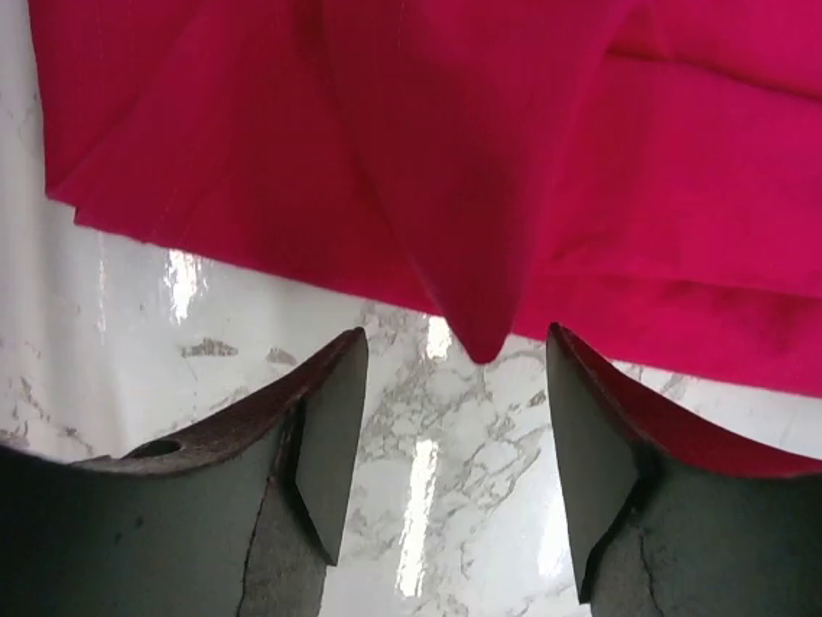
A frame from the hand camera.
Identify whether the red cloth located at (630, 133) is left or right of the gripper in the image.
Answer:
right
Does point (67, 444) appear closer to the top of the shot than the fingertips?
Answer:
no
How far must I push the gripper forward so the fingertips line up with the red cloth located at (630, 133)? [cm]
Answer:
5.8
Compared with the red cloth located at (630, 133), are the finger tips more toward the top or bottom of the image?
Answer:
bottom
